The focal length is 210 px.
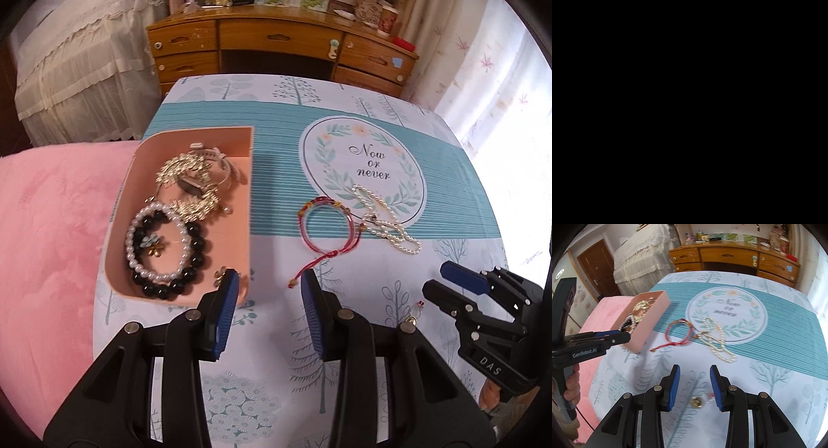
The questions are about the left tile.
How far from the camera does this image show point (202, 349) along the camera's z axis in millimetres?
64

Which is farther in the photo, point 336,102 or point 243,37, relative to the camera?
point 243,37

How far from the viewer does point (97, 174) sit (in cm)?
38.0

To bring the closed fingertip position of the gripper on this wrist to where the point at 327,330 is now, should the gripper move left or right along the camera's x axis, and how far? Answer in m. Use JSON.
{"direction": "right", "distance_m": 0.022}

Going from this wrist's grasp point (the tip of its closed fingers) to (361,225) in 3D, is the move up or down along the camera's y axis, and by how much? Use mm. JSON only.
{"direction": "up", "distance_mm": 25}

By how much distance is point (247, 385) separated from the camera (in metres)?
0.14

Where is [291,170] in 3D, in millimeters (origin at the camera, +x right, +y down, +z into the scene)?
(25, -55, 250)

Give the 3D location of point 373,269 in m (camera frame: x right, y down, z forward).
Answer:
(0.108, 0.055, 0.201)

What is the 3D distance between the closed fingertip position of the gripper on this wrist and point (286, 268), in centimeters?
7.0

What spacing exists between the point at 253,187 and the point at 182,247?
0.332ft

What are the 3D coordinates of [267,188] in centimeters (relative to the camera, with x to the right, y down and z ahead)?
(-0.3, -3.2, 23.7)

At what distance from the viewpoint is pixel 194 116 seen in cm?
29.0

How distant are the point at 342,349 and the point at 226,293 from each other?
2.32 inches

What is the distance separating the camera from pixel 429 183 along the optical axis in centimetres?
26.7

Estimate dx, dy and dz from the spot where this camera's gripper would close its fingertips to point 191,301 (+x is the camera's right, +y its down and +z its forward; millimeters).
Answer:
(-71, 42, 41)

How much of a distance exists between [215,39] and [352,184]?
86.1cm

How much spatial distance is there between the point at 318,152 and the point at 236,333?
9.22 inches

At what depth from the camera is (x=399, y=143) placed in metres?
0.30

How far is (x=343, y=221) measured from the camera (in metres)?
0.22

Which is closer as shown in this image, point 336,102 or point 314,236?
point 314,236

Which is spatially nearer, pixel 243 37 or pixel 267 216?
pixel 267 216

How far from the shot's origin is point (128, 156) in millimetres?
413

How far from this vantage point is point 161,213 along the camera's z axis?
197mm

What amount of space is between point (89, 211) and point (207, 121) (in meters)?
0.34

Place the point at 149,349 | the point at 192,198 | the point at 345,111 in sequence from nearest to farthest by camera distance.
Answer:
the point at 149,349 → the point at 192,198 → the point at 345,111

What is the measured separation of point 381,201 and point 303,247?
0.12m

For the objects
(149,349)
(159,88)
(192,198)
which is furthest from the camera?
(159,88)
